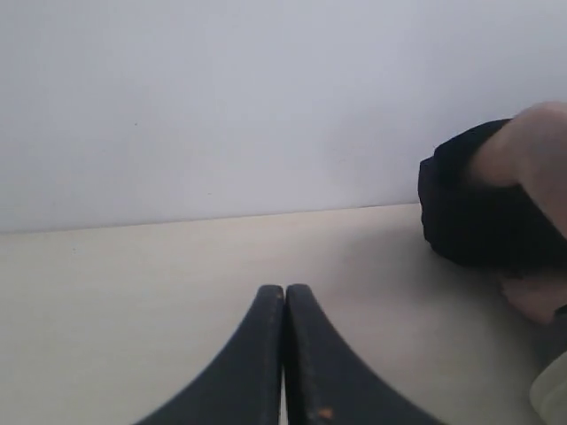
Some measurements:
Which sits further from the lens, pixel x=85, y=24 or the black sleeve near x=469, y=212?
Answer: pixel x=85, y=24
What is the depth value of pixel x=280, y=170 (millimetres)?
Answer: 683 mm
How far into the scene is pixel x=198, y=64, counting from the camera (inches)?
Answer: 24.0 in
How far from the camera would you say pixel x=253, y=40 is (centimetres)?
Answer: 59.9 cm
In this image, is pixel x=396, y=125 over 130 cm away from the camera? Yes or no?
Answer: no
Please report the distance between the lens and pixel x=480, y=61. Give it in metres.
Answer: 0.617 m
